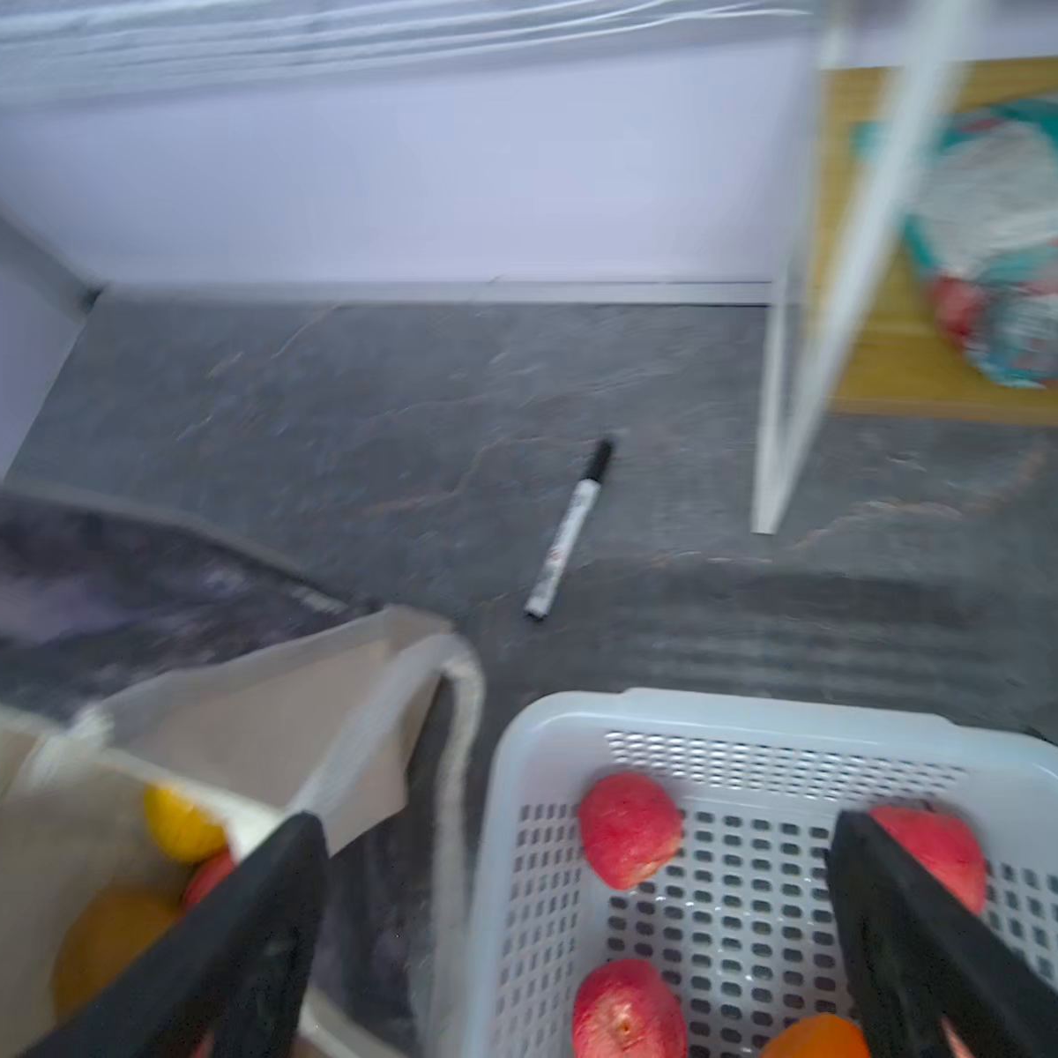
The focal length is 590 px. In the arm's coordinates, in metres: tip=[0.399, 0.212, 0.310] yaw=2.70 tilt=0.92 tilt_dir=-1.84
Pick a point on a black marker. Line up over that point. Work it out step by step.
Black marker: at (568, 526)
Going straight down, the gripper lands at: (667, 815)
Error right in the image: about -0.061 m
Error up in the image: about 0.174 m
Image right, in the arm's axes = (cos(yaw), sin(yaw)) = (cos(2.70), sin(2.70)) = (-0.904, 0.427)
Image up, in the arm's axes = (-sin(yaw), cos(yaw)) = (-0.427, -0.904)
Move = error right * image right + error up * image up = -0.061 * (-0.904, 0.427) + 0.174 * (-0.427, -0.904) = (-0.019, -0.183) m
New position = tip + move = (0.399, 0.212) + (-0.019, -0.183) = (0.380, 0.029) m
Length of the move = sqrt((-0.019)^2 + (-0.183)^2) = 0.184 m
Already lined up (within 0.02 m)? 0.184 >= 0.02, so no
